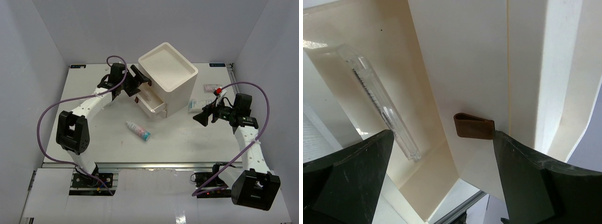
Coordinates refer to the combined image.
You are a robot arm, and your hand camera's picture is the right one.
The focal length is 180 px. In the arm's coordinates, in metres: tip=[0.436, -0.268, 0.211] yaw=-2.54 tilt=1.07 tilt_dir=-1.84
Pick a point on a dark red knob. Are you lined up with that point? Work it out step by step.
Dark red knob: at (474, 126)
Spot straight below the gripper: (373, 113)
Offset right in the image ≈ 0.022 m
Offset up in the image ≈ 0.004 m
Image right, in the arm's axes = (cos(yaw), sin(yaw)) = (cos(-2.54), sin(-2.54)) = (-0.824, -0.566)
Image up, in the arm's axes = (-sin(yaw), cos(yaw)) = (0.566, -0.824)
Move = offset right * image right + offset up * image up = 0.022 * (-0.824, -0.566) + 0.004 * (0.566, -0.824) = (-0.016, -0.016) m
Target = tip + move = (0.436, -0.268) + (-0.016, -0.016) = (0.420, -0.284) m
Length of the move = sqrt((-0.016)^2 + (-0.016)^2) = 0.023 m
Lined up (within 0.02 m)? 0.023 >= 0.02, so no
